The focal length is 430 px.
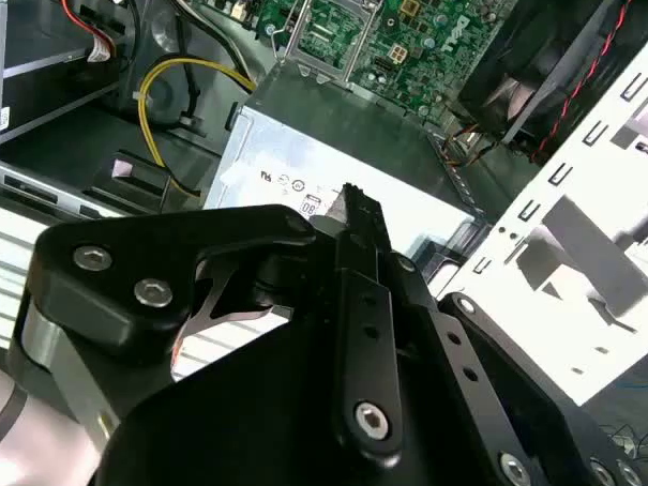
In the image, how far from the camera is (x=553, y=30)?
205 millimetres

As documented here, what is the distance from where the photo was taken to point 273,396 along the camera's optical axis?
0.237 ft

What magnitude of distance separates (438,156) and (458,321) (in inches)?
8.29

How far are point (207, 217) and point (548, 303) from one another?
453 millimetres

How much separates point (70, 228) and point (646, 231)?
0.47 meters

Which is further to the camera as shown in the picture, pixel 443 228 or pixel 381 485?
pixel 443 228

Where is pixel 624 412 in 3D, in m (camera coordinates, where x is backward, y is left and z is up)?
(-1.871, -1.339, -0.755)

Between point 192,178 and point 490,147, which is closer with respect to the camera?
point 490,147

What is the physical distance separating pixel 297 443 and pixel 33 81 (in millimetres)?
254

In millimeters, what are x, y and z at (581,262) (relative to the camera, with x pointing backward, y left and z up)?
(-335, -204, -16)

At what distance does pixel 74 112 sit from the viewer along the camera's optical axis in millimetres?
315

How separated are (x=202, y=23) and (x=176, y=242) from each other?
273mm

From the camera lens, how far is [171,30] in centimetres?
32.0

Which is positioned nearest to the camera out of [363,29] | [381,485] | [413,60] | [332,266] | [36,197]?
[381,485]

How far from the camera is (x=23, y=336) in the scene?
0.08 meters

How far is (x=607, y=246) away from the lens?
0.32m

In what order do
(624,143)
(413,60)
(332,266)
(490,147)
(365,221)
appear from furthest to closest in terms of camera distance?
1. (624,143)
2. (413,60)
3. (490,147)
4. (365,221)
5. (332,266)

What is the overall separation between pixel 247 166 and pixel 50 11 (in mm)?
199

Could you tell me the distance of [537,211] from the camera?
0.681 feet

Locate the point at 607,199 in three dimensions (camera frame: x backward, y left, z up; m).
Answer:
(-0.383, -0.259, 0.040)

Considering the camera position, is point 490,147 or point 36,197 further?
point 490,147

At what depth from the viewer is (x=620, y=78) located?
173 millimetres

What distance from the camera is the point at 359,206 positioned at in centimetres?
15.3
